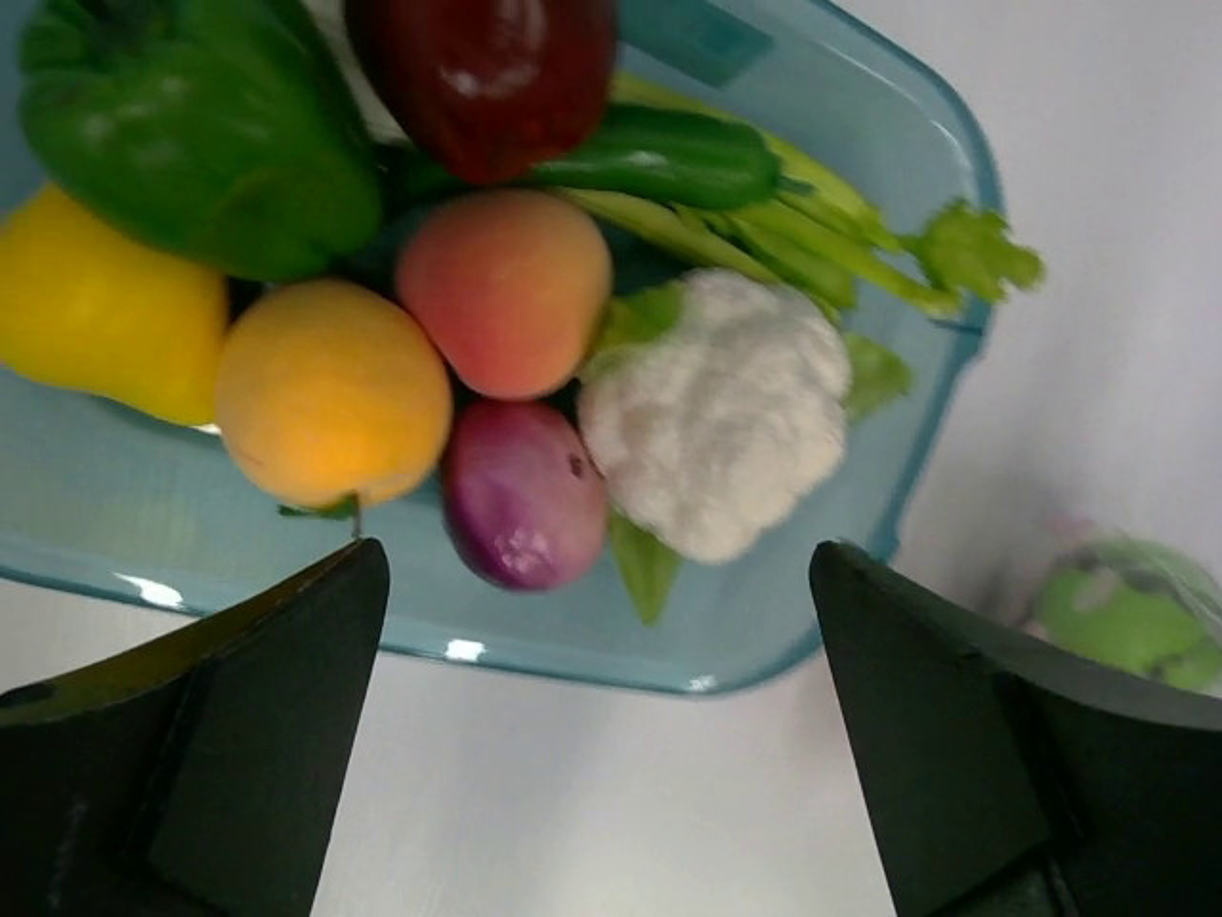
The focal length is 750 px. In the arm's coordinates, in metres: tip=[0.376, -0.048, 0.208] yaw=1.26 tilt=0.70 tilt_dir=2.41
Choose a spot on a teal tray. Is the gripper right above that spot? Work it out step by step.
Teal tray: pixel (125, 507)
Where the gripper would land: (492, 436)
Offset right in the picture ~ -0.137 m
Offset up in the picture ~ -0.034 m
Picture right, in the arm's axes = (cos(yaw), sin(yaw)) = (cos(1.26), sin(1.26)) = (0.306, 0.952)
Picture up, in the arm's axes = (-sin(yaw), cos(yaw)) = (-0.952, 0.306)
Move = offset right * picture right + offset up * picture up = -0.137 * (0.306, 0.952) + (-0.034) * (-0.952, 0.306) = (-0.010, -0.141) m
Goal = tip + move = (0.376, -0.048) + (-0.010, -0.141) = (0.366, -0.189) m
Distance to move = sqrt((-0.010)**2 + (-0.141)**2) = 0.141 m
Lined up (within 0.02 m)? 0.141 >= 0.02, so no
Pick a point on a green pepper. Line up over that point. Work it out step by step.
Green pepper: pixel (197, 123)
Where the gripper would land: (492, 436)
Offset right in the picture ~ -0.078 m
Offset up in the picture ~ 0.093 m
Picture right, in the arm's axes = (cos(yaw), sin(yaw)) = (cos(1.26), sin(1.26)) = (0.306, 0.952)
Picture up, in the arm's axes = (-sin(yaw), cos(yaw)) = (-0.952, 0.306)
Move = offset right * picture right + offset up * picture up = -0.078 * (0.306, 0.952) + 0.093 * (-0.952, 0.306) = (-0.112, -0.046) m
Goal = tip + move = (0.376, -0.048) + (-0.112, -0.046) = (0.264, -0.094) m
Distance to move = sqrt((-0.112)**2 + (-0.046)**2) = 0.121 m
Lined up before the move (within 0.02 m)? 0.121 >= 0.02, so no
